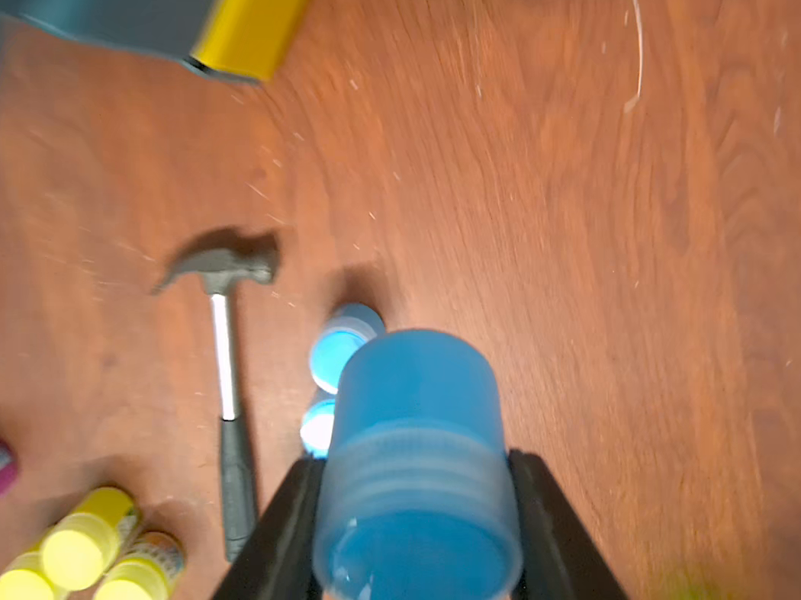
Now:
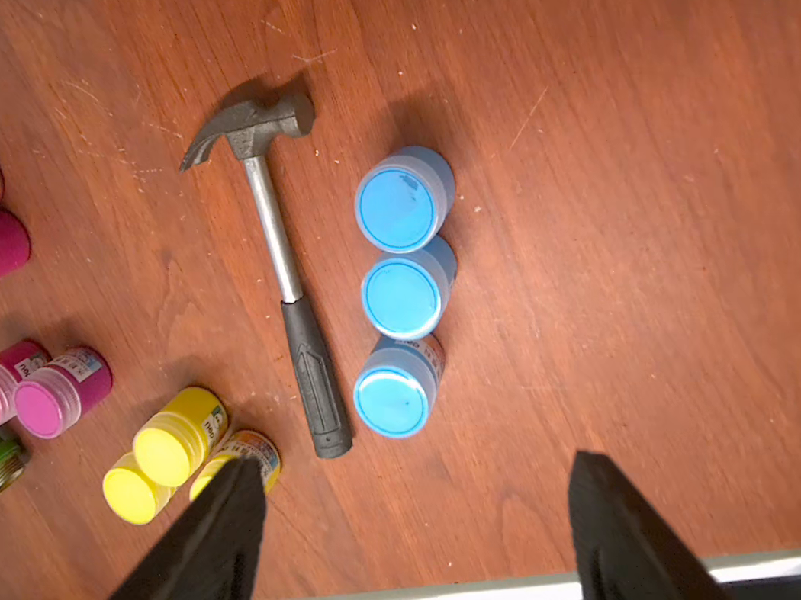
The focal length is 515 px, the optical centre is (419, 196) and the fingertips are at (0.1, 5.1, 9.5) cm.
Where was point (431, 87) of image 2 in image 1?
[378, 261]
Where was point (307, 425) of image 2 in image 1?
[221, 531]
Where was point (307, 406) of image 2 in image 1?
[225, 513]
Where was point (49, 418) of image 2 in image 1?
out of view
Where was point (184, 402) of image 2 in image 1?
[99, 502]
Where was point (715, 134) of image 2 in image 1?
[572, 331]
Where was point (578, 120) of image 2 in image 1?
[482, 305]
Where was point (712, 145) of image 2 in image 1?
[570, 337]
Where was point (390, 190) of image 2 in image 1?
[340, 346]
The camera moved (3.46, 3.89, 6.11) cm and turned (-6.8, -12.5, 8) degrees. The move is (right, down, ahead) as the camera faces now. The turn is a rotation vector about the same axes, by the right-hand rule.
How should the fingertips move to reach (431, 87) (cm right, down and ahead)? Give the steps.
Same point in image 1: (378, 261)
Lens distortion: small, but non-square pixels can throw off triangulation
Depth ≈ 20.5 cm
Right of the camera ≈ 0.5 cm
Down from the camera ≈ -4.1 cm
Offset = (right, down, depth) - fingertips = (0.5, -4.1, 20.5) - (0.1, 5.1, 9.5) = (0.4, -9.2, 11.0) cm
If I closed now, would that point be between the fingertips? no
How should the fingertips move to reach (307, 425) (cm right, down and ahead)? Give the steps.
Same point in image 1: (221, 531)
Lens distortion: small
Corrected for the turn = (221, 531) rotated by (6.8, 12.5, -8) degrees = (388, 451)
Shift in x = 388 - 307 = 81 px
Pixels from centre = 388 - 419 = -31 px
Depth = (focal length · move right - pixels from centre · move ahead) / shift = (515 · 3.46 - (-31) · 6.11) / 81 = (1781.9 - (-189.41)) / 81 = 1971.31 / 81 = 24.3 cm
Right of the camera ≈ -5.3 cm
Down from the camera ≈ 10.1 cm
Offset = (right, down, depth) - fingertips = (-5.3, 10.1, 24.3) - (0.1, 5.1, 9.5) = (-5.4, 5.0, 14.8) cm
If I closed now, would that point be between the fingertips? no
